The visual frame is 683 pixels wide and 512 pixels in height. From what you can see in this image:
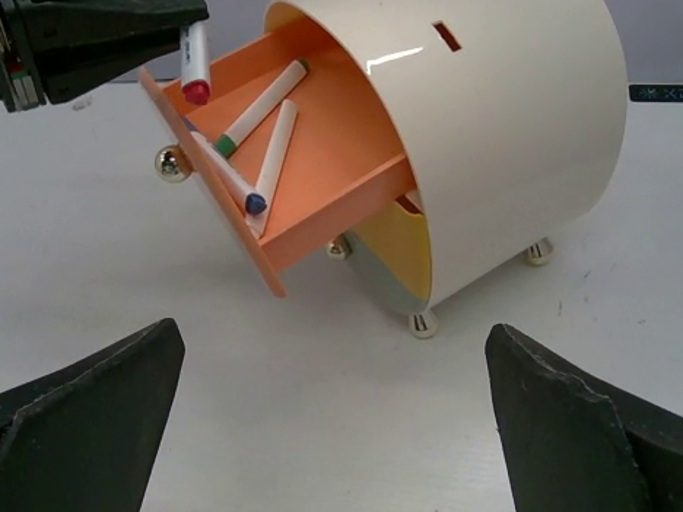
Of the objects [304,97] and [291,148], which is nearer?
[291,148]

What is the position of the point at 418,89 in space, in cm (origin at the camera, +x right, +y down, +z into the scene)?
(4.2, -9.1, 31.3)

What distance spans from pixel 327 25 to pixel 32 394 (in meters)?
0.284

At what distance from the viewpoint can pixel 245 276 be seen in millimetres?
556

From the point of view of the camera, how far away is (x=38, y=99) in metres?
0.261

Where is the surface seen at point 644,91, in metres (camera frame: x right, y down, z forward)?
(0.343, -0.187, 0.639)

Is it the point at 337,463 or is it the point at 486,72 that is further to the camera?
the point at 337,463

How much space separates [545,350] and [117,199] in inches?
24.80

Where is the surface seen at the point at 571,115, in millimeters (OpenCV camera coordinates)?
(141, -86, 349)

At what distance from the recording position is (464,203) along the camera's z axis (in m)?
0.339

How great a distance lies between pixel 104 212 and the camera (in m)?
0.656

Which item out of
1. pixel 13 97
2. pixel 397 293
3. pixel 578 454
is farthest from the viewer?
pixel 397 293

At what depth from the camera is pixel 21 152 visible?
76.9 centimetres

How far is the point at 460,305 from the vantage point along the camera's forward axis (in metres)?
0.492

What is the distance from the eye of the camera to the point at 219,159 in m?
0.341

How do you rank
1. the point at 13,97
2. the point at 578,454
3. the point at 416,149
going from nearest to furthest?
the point at 578,454 → the point at 13,97 → the point at 416,149

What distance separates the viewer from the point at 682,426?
82 millimetres

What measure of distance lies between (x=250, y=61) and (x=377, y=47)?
6.04 inches

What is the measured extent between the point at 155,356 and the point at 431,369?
351 mm

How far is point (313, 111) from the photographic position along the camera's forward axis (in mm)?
405

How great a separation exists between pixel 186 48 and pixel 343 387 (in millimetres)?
288

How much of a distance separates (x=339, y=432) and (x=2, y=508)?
1.243 feet

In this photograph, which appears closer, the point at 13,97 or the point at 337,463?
the point at 13,97
